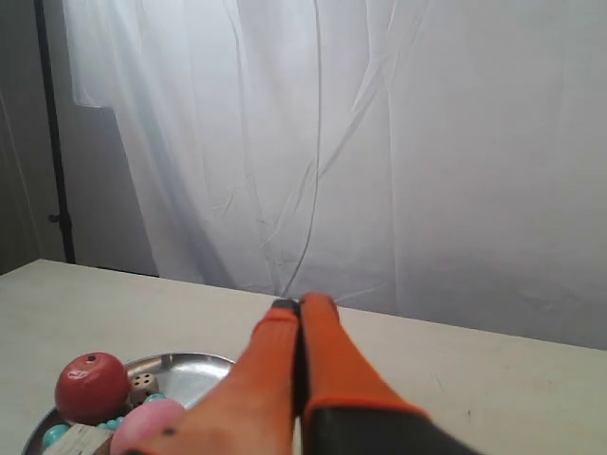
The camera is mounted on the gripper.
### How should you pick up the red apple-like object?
Open your fingers wide enough to go around its sides, then close them gently so it doesn't roll or slip.

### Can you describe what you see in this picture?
Orange and black gripper fingers reach over a pale table holding a metal dish of assorted objects, with a white sheet hanging behind it.

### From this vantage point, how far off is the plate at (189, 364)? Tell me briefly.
About 652 mm.

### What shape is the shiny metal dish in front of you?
Round and shallow

